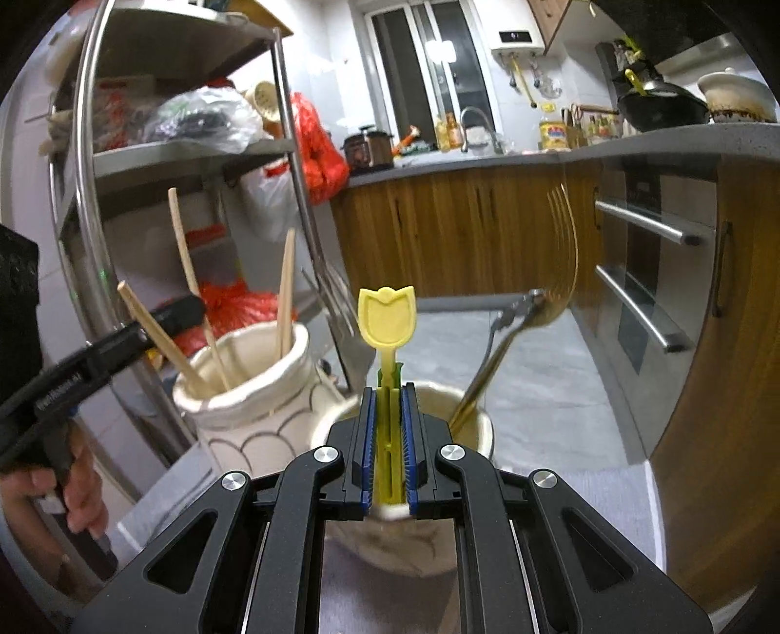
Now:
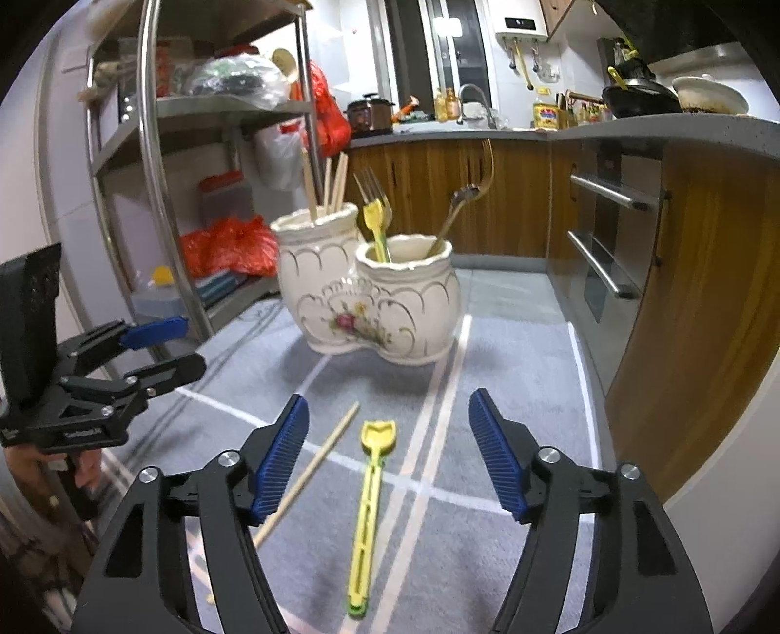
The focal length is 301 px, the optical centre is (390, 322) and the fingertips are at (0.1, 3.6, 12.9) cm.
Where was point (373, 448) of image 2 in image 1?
out of view
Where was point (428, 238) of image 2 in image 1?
[453, 391]
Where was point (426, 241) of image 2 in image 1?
[450, 400]
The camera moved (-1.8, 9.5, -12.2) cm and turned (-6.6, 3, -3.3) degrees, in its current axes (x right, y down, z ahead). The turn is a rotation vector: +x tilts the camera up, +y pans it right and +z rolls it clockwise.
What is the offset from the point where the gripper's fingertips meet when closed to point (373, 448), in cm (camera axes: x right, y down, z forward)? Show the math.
Match in image 1: out of view, so can't triangulate
Depth by eye ≈ 19.1 cm
Right of the camera ≈ -1.2 cm
Down from the camera ≈ 8.5 cm
Offset = (right, down, depth) - fingertips = (-1.2, 8.5, 19.1) - (0.1, 3.6, 12.9) = (-1.3, 4.9, 6.2) cm
Is that point where the fingertips would close? no
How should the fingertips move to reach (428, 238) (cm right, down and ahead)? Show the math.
Match in image 1: (453, 391)
Lens distortion: small
Corrected for the turn = (453, 391) rotated by (6.6, -3, 3.3) degrees = (433, 358)
Disparity in y = 358 - 238 = 120 px
Pixels from centre = 358 - 322 = 36 px
Depth = (focal length * move down - pixels from centre * move ahead) / disparity = (301 * 9.5 - 36 * (-12.2)) / 120 = (2859.5 - (-439.2)) / 120 = 3298.7 / 120 = 27.5 cm
Right of the camera ≈ 3.6 cm
Down from the camera ≈ -7.9 cm
Offset = (right, down, depth) - fingertips = (3.6, -7.9, 27.5) - (0.1, 3.6, 12.9) = (3.5, -11.5, 14.6) cm
Is that point where the fingertips would close? no
